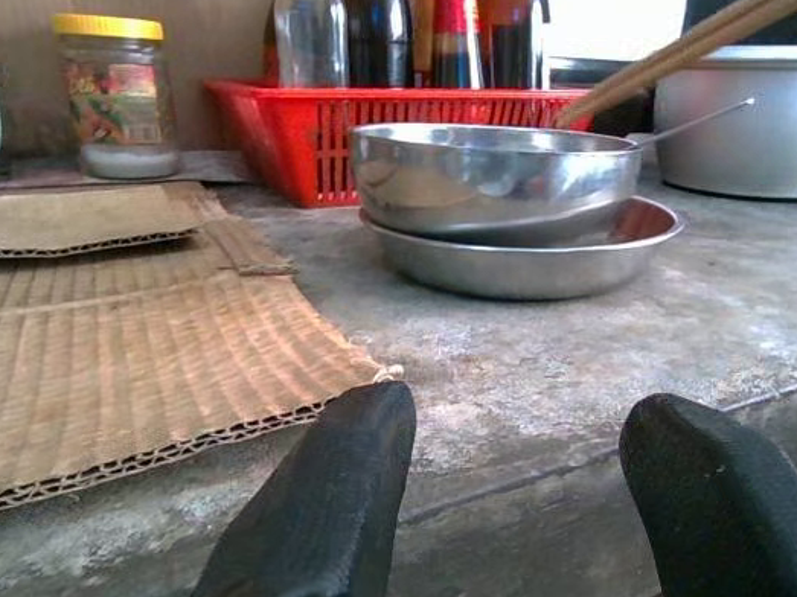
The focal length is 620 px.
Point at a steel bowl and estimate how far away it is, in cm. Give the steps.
Pixel: (599, 262)
Opposite edges: (387, 258), (659, 245)
Apparent span = √((659 − 387)² + (258 − 245)²) = 272 px
Actual span ≈ 12.9 cm
Depth = focal length × actual span / apparent span = 620 × 12.9 / 272 = 29.4 cm
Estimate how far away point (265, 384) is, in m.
0.184
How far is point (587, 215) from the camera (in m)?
0.280
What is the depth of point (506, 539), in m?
0.172
